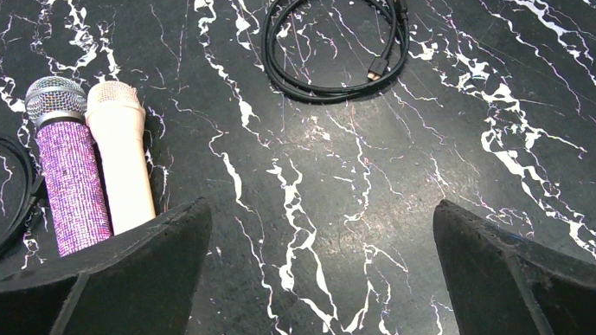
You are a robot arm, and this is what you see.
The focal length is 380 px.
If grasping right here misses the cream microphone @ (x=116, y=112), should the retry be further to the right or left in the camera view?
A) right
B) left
B
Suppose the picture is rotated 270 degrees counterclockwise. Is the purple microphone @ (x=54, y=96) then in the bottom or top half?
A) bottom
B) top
B
